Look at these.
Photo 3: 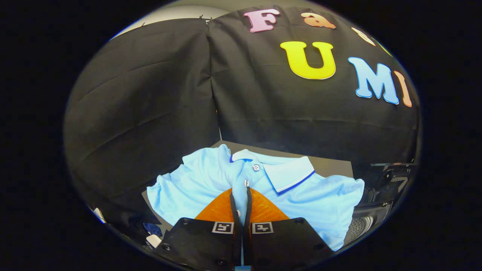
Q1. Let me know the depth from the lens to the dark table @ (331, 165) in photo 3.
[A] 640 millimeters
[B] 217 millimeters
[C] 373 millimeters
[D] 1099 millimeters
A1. B

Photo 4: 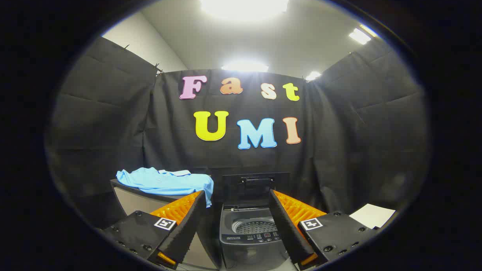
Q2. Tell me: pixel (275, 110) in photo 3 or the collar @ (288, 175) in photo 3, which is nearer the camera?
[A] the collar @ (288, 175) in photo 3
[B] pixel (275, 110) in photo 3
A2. A

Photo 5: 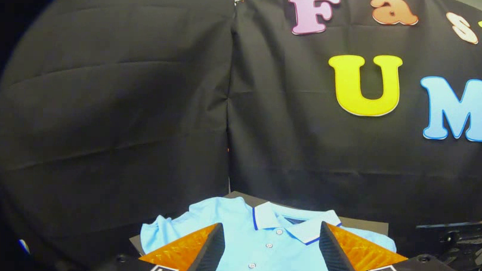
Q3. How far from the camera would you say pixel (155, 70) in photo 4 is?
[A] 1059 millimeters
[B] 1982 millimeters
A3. A

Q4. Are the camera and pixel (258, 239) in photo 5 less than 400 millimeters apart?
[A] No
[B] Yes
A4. B

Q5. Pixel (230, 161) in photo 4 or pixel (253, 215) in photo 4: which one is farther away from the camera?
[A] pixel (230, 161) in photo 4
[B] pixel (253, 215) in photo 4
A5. A

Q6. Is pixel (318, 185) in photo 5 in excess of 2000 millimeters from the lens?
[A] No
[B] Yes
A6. A

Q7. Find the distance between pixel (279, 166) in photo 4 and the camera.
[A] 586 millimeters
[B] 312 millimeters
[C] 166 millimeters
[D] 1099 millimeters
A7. D

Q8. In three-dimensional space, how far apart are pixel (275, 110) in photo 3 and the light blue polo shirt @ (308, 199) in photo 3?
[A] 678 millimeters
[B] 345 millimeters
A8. A

